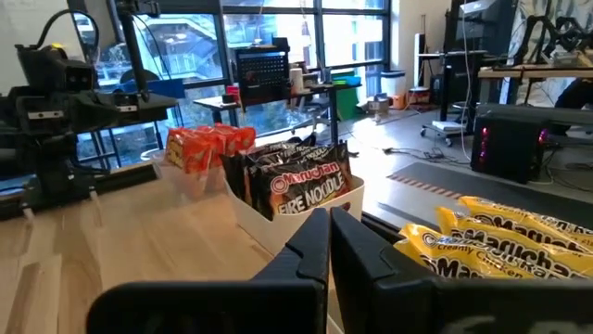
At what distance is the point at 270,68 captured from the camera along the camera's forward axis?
8.170 ft

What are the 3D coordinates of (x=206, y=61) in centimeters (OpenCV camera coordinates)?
(-117.5, -129.0, 366.4)

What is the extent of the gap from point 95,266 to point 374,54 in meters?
5.683

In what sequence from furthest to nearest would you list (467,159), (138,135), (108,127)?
(138,135) > (467,159) > (108,127)

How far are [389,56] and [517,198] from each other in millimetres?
4073

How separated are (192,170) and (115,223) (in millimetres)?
157

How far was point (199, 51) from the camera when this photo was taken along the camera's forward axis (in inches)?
141.84

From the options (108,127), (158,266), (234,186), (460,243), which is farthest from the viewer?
(108,127)

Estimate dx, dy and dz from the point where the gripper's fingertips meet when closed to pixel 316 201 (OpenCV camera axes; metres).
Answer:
(0.008, 0.027, 0.291)

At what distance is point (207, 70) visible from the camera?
3.683 m

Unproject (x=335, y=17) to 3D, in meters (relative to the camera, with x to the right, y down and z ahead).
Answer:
(0.531, -2.381, 4.757)

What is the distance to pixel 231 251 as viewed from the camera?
0.417 m

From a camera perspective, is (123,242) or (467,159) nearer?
(123,242)

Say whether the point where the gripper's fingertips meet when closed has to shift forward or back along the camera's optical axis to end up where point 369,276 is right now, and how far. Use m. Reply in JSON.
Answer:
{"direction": "back", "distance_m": 0.048}

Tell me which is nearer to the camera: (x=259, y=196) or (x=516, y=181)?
(x=259, y=196)

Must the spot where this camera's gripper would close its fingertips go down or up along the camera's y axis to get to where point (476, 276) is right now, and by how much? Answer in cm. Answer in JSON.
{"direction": "down", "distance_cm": 5.4}

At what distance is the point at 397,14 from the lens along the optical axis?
516.8cm

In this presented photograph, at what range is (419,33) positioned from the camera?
529.2 cm

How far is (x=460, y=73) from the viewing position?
11.063 ft

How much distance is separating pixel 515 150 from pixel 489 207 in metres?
2.655

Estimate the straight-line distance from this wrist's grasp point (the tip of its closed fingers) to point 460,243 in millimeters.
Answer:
159

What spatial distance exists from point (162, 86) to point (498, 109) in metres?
3.215

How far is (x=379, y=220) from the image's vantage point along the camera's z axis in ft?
1.428

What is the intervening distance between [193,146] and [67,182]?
0.293m

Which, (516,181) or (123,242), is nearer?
(123,242)

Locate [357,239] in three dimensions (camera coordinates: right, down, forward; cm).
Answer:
(1.4, 1.9, 7.8)

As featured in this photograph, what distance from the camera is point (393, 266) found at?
64 mm
